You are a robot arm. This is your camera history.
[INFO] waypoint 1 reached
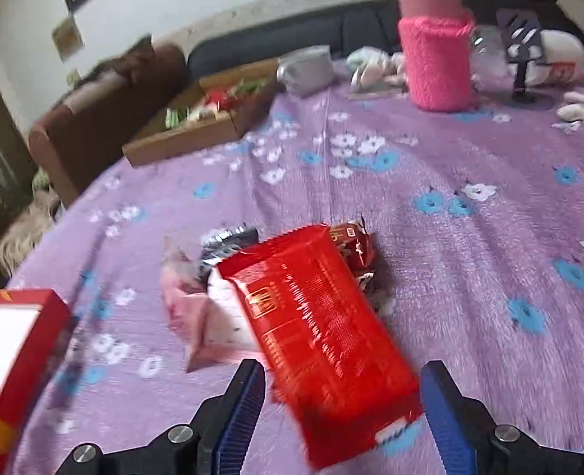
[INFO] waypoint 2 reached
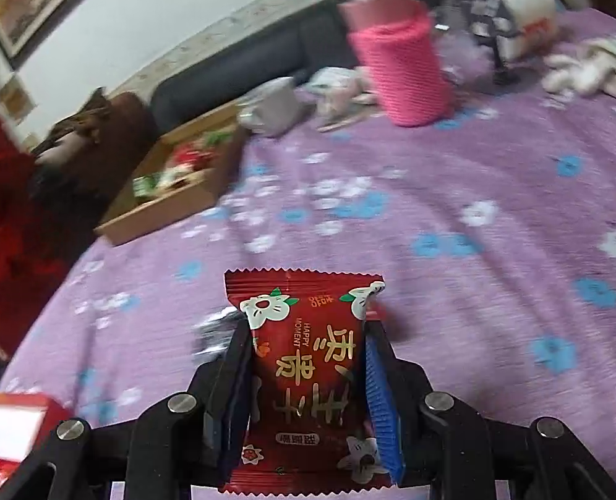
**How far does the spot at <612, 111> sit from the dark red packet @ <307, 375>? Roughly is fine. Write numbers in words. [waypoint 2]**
thirty-two centimetres

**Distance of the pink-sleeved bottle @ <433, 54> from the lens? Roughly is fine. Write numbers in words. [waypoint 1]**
thirty centimetres

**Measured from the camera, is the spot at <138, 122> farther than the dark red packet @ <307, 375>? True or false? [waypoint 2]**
true

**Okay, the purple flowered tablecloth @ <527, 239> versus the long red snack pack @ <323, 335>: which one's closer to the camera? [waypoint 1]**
the long red snack pack

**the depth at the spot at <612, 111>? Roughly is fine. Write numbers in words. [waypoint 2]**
twenty-three centimetres

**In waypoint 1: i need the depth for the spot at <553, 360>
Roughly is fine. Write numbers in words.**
twelve centimetres

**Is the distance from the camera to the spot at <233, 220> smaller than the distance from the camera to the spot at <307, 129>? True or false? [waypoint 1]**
true

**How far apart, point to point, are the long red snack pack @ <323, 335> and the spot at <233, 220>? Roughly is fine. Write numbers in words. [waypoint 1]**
seventeen centimetres

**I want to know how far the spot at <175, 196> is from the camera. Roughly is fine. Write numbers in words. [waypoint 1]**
thirty-six centimetres

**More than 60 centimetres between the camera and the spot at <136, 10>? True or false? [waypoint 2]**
true

